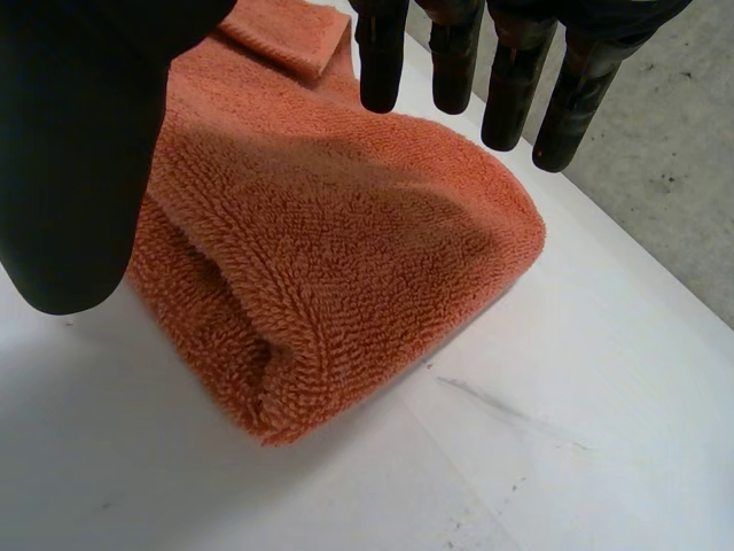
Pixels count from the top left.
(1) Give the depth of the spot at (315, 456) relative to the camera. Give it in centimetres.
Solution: 12.0 centimeters
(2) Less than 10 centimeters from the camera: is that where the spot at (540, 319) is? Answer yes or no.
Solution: no
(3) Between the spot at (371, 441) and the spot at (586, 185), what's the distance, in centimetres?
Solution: 57.3 centimeters
